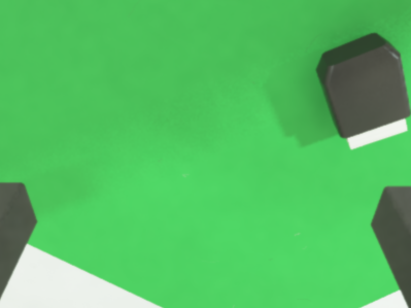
Verify: TCP axis passes within 1 in of the plug at x=364, y=90. (yes/no)
no
How much more must the gripper move forward for its fingers to be level with the plug at x=364, y=90? Roughly is fine. Use a full sentence.
Along where the gripper points, the separation between its tips and the plug at x=364, y=90 is 2 in.
